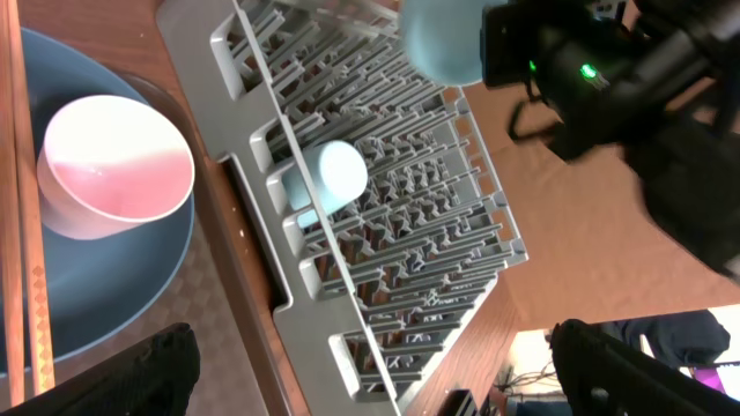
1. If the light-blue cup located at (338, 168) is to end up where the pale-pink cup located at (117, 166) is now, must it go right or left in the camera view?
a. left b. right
a.
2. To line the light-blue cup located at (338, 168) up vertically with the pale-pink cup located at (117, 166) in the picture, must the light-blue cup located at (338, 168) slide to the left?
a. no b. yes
b.
